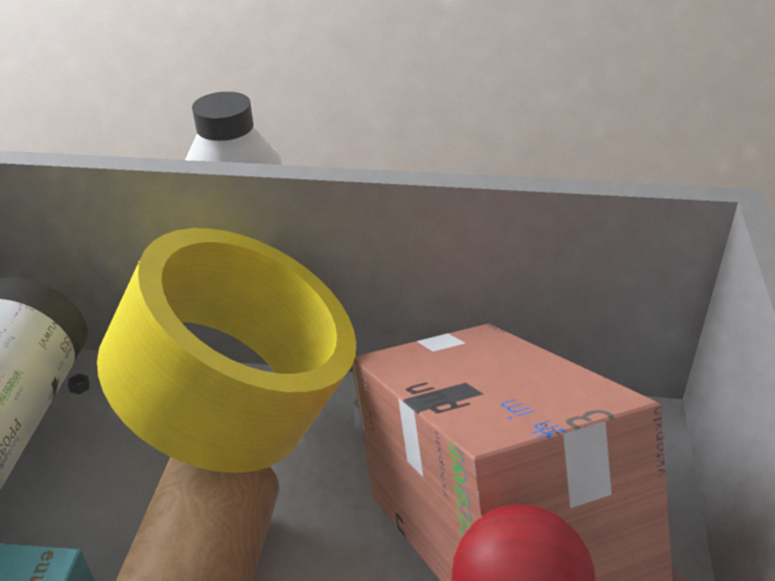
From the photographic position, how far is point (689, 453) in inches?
15.31

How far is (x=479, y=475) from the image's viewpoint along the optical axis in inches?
9.68

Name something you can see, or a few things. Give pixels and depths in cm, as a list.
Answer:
- box (512, 446): 24.9 cm
- nut (77, 381): 43.5 cm

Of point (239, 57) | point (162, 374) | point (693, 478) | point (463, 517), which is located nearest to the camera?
point (463, 517)

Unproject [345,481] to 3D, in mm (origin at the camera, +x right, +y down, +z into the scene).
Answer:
(-19, 88, 382)

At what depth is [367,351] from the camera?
42.7 centimetres

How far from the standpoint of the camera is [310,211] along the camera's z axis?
14.80 inches

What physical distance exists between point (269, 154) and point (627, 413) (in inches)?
9.99

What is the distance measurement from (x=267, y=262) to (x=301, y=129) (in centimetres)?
48.3

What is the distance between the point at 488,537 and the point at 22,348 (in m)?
0.222

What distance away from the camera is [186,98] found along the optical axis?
2.729 feet

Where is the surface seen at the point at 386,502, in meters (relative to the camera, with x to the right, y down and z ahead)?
(-0.001, 0.089, 0.350)

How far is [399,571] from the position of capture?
1.133ft

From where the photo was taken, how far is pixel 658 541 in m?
0.274

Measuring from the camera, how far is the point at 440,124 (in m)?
0.794

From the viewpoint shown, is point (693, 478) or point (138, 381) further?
point (693, 478)

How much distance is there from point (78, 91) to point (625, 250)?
67.0 cm

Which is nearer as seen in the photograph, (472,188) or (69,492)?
(472,188)
